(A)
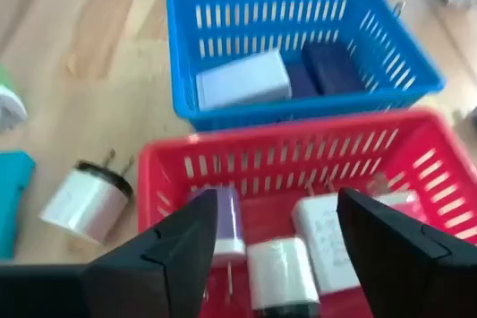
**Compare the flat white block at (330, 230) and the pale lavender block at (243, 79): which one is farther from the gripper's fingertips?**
the pale lavender block

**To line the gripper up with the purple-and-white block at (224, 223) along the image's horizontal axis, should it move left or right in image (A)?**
left

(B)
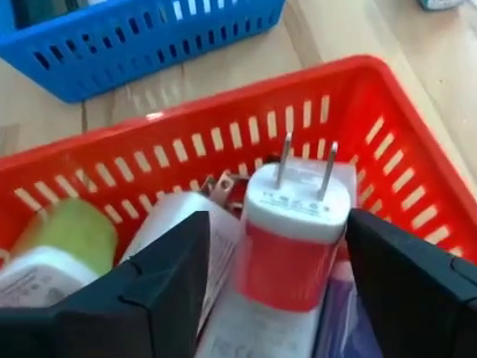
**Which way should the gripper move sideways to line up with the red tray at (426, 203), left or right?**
right

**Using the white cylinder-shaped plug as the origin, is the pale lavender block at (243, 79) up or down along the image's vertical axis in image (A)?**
up

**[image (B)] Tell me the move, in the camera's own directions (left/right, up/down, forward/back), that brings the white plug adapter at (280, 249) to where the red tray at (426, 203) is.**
right by 0.049m, up by 0.011m, forward by 0.018m

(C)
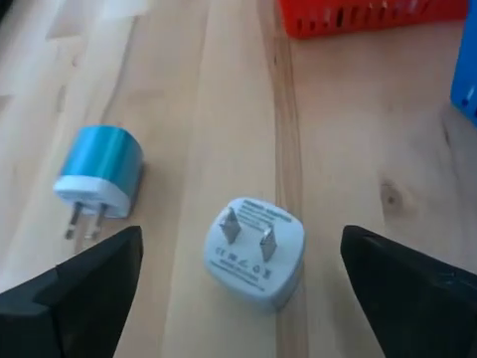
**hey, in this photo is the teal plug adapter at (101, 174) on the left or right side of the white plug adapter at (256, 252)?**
left

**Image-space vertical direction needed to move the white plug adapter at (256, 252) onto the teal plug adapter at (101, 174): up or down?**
up

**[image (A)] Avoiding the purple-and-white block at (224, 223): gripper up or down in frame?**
up

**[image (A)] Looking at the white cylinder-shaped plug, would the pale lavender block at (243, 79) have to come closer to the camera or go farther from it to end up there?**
closer

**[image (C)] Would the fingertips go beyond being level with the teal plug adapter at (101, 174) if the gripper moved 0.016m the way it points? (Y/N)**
N

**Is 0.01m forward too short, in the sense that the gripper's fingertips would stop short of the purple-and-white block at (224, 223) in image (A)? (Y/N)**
Y

